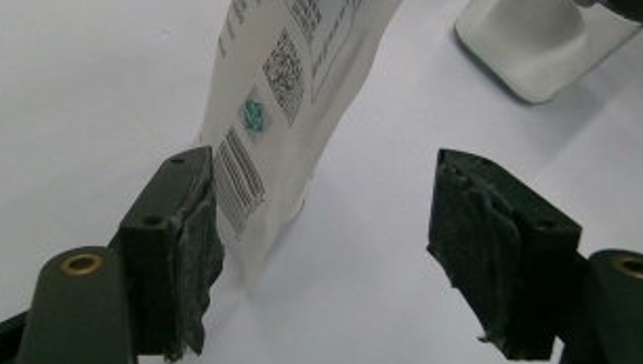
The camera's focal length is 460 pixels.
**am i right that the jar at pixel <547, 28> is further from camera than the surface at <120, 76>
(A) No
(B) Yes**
B

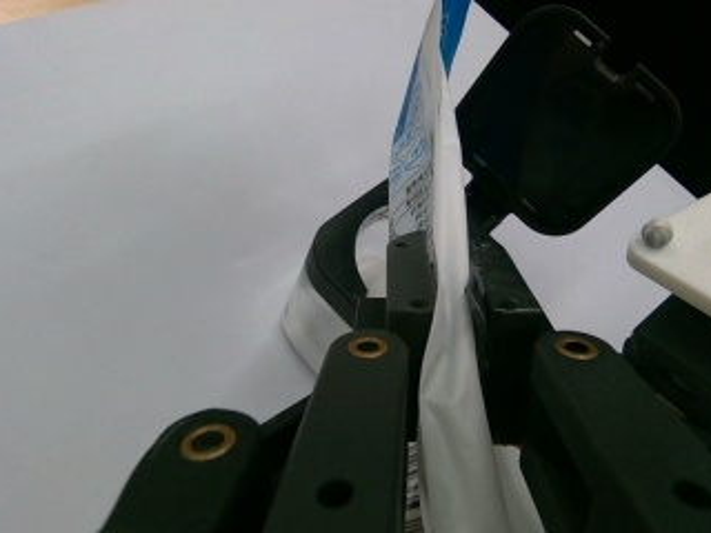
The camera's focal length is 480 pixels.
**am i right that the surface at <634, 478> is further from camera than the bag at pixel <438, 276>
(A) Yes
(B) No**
B

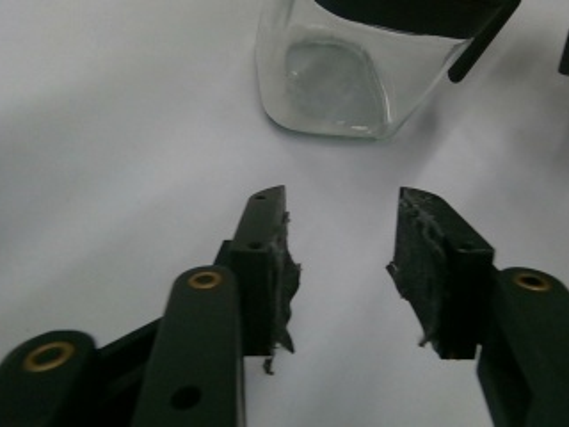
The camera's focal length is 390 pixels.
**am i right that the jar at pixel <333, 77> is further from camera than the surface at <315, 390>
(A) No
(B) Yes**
B

